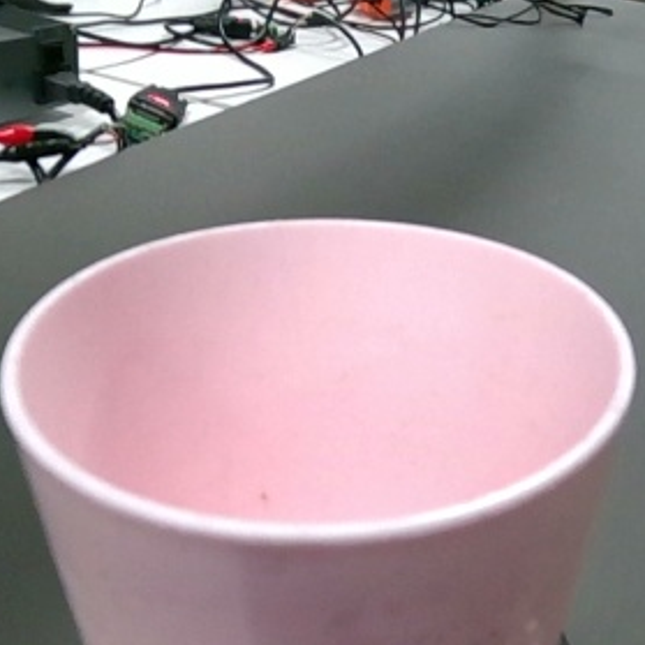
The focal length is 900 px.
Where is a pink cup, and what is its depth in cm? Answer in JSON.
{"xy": [315, 442], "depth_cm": 14.3}
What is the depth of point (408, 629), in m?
0.083
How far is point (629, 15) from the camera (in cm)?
144.0
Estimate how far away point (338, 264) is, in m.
0.133
